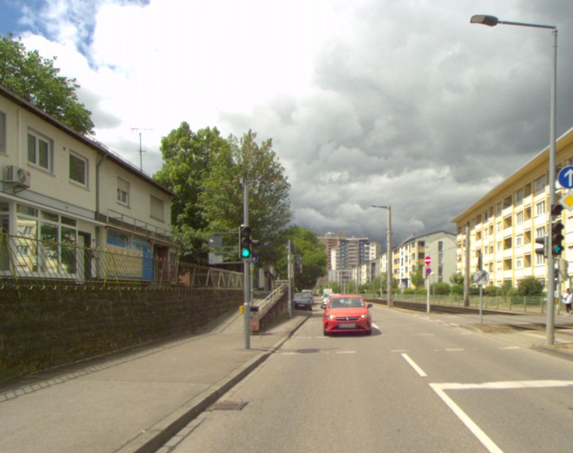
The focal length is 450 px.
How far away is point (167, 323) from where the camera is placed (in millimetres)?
14410

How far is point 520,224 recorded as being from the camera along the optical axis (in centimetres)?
5054

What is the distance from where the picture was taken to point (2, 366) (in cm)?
749

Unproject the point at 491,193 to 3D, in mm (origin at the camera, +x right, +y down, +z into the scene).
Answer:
(27514, -4348, 58621)

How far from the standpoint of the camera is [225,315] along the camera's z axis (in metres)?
21.5

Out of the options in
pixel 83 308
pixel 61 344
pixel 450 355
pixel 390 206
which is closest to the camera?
pixel 61 344

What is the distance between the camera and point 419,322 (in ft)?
74.4

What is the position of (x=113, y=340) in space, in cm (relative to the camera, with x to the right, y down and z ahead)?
(-399, 274, 1102)

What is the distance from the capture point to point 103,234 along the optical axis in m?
22.3

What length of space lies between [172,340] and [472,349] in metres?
9.18

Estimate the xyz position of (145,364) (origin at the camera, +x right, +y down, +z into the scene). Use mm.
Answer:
(-2970, 3016, 9915)

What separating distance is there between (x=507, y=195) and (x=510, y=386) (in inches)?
2151

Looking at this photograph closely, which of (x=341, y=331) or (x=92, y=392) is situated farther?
(x=341, y=331)

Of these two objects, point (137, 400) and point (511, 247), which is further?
point (511, 247)

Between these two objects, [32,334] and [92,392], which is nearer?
[92,392]

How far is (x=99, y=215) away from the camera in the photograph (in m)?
22.6

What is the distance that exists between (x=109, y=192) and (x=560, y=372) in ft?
69.9

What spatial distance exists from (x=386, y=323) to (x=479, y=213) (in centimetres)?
5324

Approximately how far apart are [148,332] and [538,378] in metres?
9.99

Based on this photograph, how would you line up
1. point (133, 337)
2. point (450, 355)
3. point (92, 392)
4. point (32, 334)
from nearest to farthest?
point (92, 392), point (32, 334), point (450, 355), point (133, 337)

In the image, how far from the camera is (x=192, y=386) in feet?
24.9

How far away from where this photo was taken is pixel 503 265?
5560cm

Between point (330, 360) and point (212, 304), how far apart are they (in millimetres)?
9989
